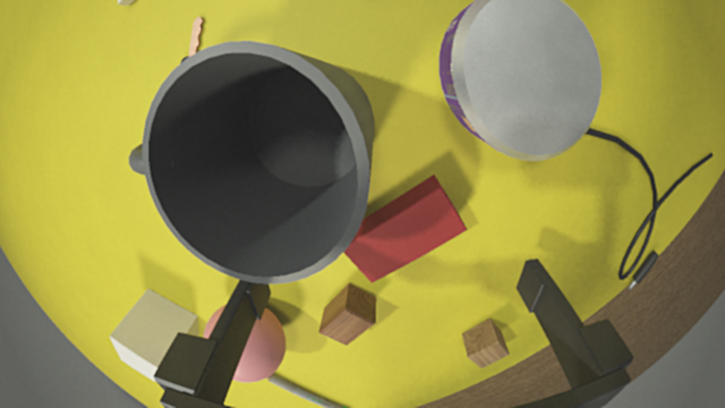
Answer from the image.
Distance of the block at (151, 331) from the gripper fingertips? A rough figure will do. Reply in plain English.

Roughly 24 centimetres.

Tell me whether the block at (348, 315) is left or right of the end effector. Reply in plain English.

left

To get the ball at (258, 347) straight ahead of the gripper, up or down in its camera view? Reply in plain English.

The answer is down.

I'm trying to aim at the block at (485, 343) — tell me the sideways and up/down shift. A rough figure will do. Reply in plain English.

Approximately 8 centimetres right and 11 centimetres down.

